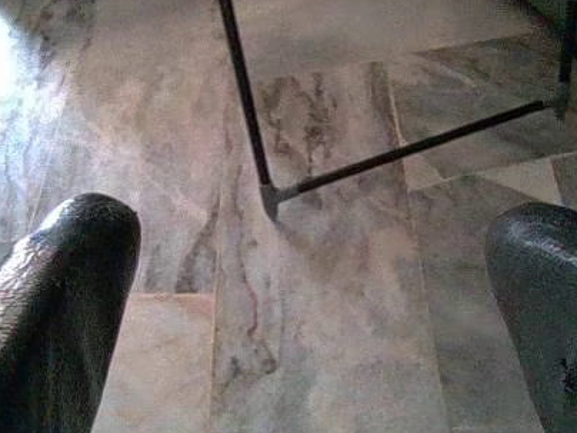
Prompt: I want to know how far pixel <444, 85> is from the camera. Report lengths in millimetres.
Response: 1063 mm

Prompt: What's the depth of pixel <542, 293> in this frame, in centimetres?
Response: 8.4 cm

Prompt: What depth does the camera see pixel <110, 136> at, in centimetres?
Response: 99.9 cm

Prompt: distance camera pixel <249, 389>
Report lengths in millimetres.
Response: 766 mm

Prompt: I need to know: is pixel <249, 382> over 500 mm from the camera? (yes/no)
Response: Yes

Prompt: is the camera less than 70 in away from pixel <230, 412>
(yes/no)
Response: Yes

